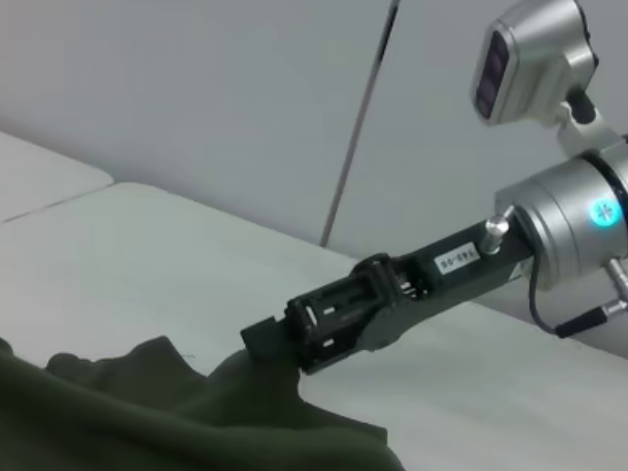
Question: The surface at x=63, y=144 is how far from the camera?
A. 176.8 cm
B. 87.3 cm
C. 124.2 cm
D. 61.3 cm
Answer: B

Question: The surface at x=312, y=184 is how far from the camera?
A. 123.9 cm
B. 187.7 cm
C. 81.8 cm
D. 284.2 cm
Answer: C

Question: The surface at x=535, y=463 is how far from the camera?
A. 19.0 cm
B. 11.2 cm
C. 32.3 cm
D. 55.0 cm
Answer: D

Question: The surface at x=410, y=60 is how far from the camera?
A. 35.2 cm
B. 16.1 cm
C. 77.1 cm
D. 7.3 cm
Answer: C

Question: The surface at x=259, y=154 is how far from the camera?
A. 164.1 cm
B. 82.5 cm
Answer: B

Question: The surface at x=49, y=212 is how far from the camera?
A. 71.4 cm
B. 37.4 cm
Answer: A

